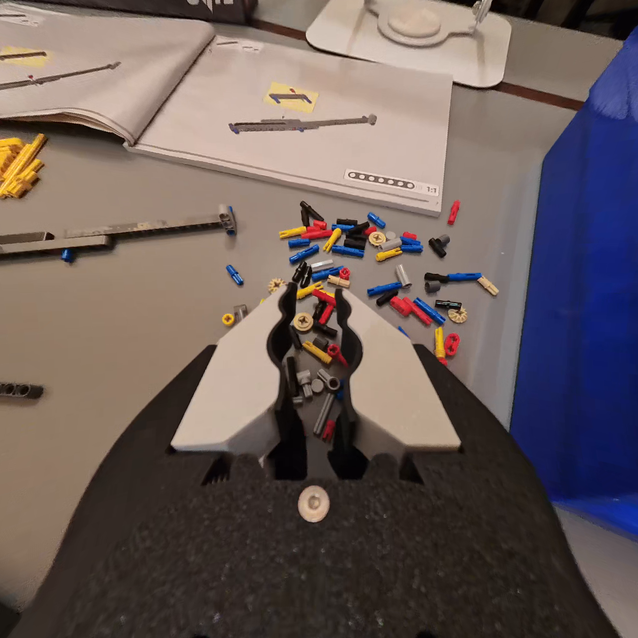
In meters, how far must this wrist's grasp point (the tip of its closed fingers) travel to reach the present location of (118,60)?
0.33

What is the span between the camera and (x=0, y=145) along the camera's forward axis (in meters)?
0.22

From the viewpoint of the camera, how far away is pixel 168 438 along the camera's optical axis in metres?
0.07

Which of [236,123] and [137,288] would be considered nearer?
[137,288]

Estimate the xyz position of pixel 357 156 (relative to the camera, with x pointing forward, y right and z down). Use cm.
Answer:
(23.6, 3.4, -14.3)

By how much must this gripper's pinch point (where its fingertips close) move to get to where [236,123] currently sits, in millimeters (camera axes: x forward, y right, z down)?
(91, -74, -162)

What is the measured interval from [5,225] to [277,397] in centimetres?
26.9

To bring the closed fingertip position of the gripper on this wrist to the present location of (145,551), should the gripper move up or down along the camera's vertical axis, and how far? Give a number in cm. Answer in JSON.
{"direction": "down", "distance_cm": 5.3}

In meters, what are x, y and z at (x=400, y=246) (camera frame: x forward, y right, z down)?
(0.202, 0.061, -0.054)

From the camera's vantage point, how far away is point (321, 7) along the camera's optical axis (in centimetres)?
34.2

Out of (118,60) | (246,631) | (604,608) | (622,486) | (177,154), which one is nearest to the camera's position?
(246,631)

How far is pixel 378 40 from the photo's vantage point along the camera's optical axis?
0.31 meters

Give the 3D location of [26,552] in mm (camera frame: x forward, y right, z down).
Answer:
(127, -139, 111)

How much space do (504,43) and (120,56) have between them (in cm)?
42.5

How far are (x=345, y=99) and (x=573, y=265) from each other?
24.8 cm

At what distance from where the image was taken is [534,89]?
28.9 centimetres

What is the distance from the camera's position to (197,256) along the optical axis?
0.639 ft

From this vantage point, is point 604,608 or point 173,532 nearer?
point 173,532

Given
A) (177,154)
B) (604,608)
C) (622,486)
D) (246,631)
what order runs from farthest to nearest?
1. (177,154)
2. (604,608)
3. (622,486)
4. (246,631)

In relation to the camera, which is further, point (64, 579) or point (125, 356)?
point (125, 356)

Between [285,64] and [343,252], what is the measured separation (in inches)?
9.47

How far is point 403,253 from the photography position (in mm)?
202

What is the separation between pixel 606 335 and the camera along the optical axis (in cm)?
11.2

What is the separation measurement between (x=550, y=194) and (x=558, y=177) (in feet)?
0.04

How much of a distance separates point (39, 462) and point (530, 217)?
0.37 metres

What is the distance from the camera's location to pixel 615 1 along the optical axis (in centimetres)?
169.3

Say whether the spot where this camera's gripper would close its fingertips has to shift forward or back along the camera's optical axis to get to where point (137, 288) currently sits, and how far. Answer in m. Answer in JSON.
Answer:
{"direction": "forward", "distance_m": 0.031}
